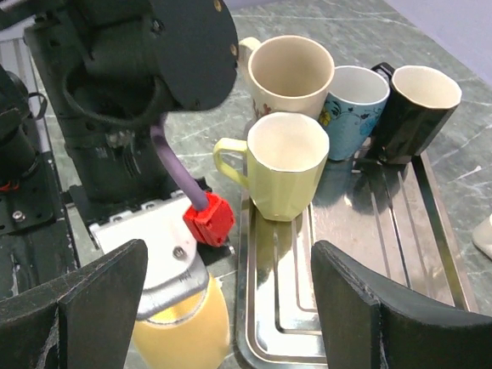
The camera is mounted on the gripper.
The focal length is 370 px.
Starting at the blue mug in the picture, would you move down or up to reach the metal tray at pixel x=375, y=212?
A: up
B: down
B
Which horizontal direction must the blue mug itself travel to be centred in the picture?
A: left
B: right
A
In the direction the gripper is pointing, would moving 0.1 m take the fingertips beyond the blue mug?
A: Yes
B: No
B
